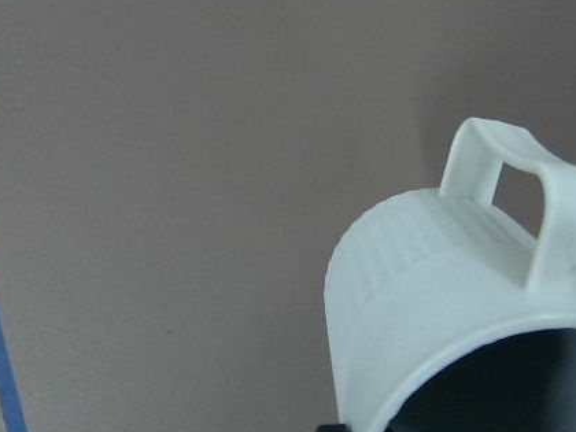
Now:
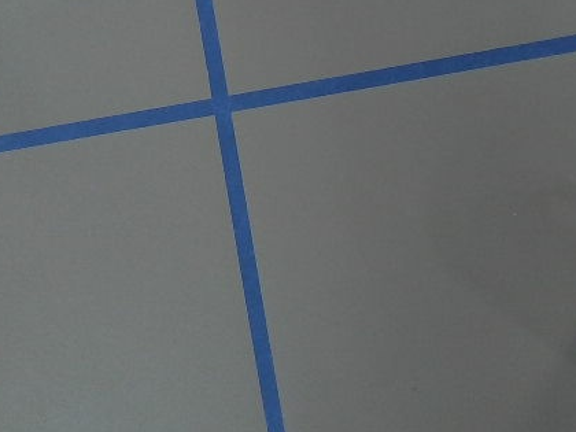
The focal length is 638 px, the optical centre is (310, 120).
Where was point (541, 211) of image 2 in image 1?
[326, 116]
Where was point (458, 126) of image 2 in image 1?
[219, 6]
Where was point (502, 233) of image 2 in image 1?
[277, 144]
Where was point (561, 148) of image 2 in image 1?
[354, 35]
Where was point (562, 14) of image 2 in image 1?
out of view
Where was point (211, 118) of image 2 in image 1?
out of view
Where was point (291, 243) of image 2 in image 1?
[8, 158]
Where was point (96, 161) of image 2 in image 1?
out of view
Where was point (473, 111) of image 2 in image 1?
out of view
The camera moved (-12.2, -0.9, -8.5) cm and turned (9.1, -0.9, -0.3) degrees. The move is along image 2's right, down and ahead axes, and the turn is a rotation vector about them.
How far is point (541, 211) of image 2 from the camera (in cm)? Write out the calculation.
Match in image 1: (326, 116)
Lens distortion: small
Without the rotation = (326, 116) rotated by (-9.1, 0.9, 0.3) degrees = (336, 218)
Shift in x = 336 - 541 = -205 px
Pixels from centre = 336 - 310 = 26 px
Depth = (focal length × move right - pixels from centre × move ahead) / shift = (638 × (-12.2) - 26 × (-8.5)) / (-205) = (-7783.6 - (-221)) / (-205) = -7562.6 / (-205) = 36.9 cm
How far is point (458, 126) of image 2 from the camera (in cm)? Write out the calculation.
Match in image 1: (219, 6)
Lens distortion: small
Without the rotation = (219, 6) rotated by (-9.1, 0.9, 0.3) degrees = (231, 108)
Shift in x = 231 - 458 = -227 px
Pixels from centre = 231 - 310 = -79 px
Depth = (focal length × move right - pixels from centre × move ahead) / shift = (638 × (-12.2) - (-79) × (-8.5)) / (-227) = (-7783.6 - 671.5) / (-227) = -8455.1 / (-227) = 37.2 cm
